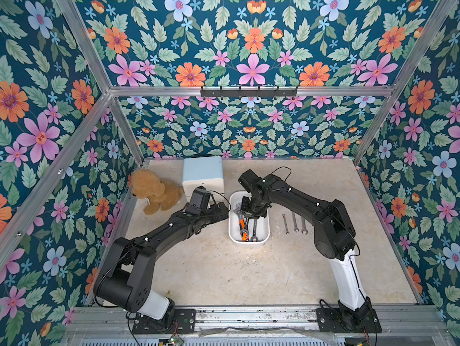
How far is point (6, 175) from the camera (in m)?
0.56
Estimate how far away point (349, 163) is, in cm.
122.4
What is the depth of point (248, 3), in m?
0.73
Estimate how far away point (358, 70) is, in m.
0.91
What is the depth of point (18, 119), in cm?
59.0
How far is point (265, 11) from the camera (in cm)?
74.4
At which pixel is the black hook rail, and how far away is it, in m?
(259, 92), 0.940 m
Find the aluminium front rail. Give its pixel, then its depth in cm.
(82, 330), 74.0 cm
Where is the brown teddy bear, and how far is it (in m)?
(159, 193), 0.922 m
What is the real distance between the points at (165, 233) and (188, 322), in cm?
39.0
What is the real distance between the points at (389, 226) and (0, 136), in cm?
137.6
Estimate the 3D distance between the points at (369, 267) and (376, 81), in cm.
75.0
